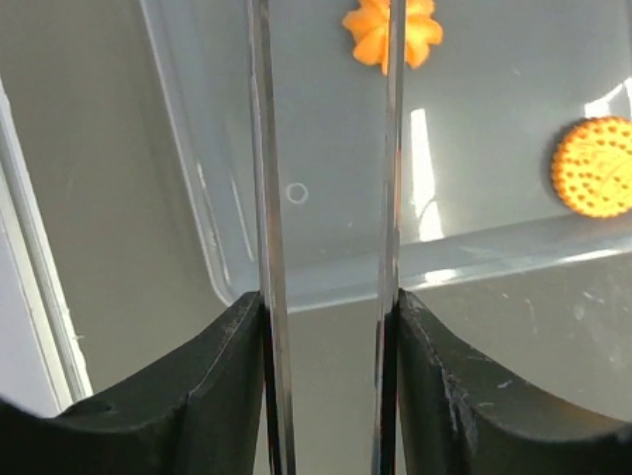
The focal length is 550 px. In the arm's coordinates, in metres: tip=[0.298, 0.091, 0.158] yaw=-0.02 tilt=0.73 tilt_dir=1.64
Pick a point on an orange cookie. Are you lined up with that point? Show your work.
Orange cookie: pixel (604, 162)
Going straight down, the gripper lands at: (354, 234)
Gap right in the picture ~ 0.119 m
Gap up in the picture ~ 0.036 m
Picture right, in the arm's axes = (cos(yaw), sin(yaw)) = (cos(-0.02), sin(-0.02)) = (1.000, -0.020)
Picture up, in the arm's axes = (-sin(yaw), cos(yaw)) = (0.020, 1.000)
Move = gap right * picture right + gap up * picture up = 0.119 * (1.000, -0.020) + 0.036 * (0.020, 1.000) = (0.120, 0.034) m
Goal = tip + move = (0.298, 0.091) + (0.120, 0.034) = (0.418, 0.125) m
Distance to move = sqrt(0.120**2 + 0.034**2) = 0.125 m
Lined up (within 0.02 m)? 0.125 >= 0.02, so no
